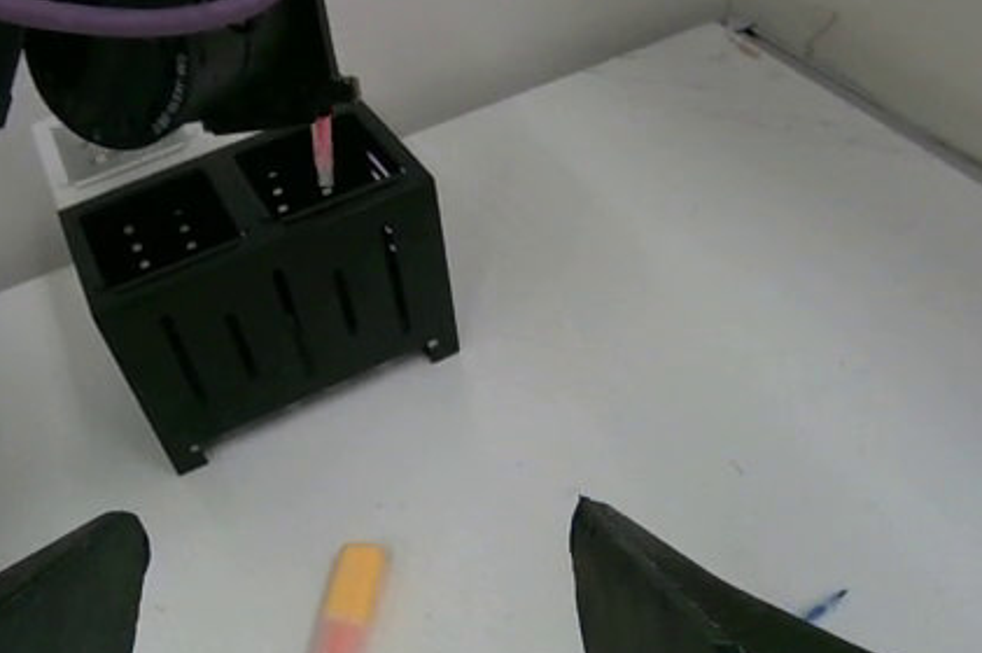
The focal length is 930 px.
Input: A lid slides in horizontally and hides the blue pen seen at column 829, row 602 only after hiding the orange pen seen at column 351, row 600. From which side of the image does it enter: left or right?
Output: Left.
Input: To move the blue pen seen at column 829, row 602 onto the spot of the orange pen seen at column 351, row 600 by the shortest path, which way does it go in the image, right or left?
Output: Left.
